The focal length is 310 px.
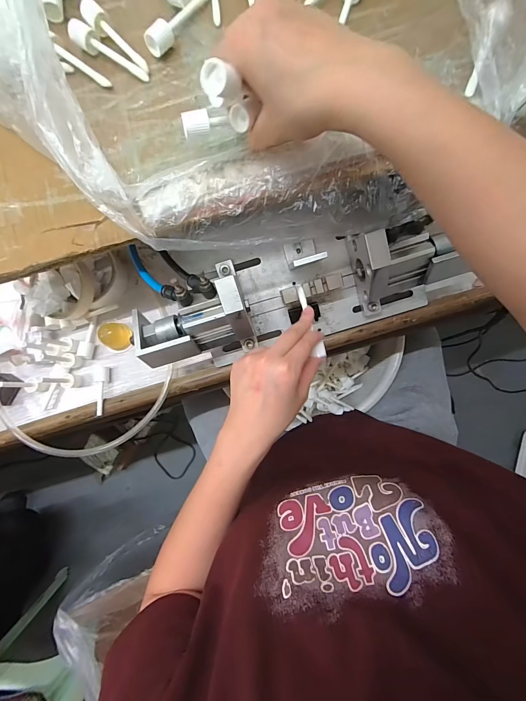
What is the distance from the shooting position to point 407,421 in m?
0.504

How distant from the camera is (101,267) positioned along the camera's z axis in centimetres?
45.3

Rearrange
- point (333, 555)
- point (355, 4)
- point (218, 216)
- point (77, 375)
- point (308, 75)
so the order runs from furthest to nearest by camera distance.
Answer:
point (77, 375) → point (355, 4) → point (218, 216) → point (333, 555) → point (308, 75)

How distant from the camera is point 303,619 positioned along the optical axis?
0.611 feet

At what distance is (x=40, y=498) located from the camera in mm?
1091

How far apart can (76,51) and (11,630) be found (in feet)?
4.495

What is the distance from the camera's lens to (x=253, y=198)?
26.5 centimetres

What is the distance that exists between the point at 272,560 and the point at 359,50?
0.333 metres

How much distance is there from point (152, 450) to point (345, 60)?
3.802ft

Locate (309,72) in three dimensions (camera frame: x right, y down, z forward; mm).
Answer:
(28, -164, 190)

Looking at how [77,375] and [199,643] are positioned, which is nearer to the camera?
[199,643]

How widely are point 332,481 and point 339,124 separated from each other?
0.271 meters

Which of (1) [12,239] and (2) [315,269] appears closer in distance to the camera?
(1) [12,239]

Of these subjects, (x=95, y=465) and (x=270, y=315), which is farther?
(x=95, y=465)

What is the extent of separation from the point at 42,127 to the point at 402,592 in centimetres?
41.3

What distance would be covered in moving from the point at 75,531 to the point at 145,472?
0.314m

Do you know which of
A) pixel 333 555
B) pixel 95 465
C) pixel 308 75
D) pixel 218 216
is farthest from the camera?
pixel 95 465

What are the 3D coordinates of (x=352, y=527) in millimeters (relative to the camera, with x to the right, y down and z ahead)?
(69, 137, 234)

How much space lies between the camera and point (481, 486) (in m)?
0.214

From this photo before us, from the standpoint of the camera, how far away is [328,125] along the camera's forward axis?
0.670 ft

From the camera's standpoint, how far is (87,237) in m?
0.295

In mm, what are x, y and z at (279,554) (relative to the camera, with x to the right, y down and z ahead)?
(13, 153, 226)

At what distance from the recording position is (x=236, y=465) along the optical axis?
0.926 feet
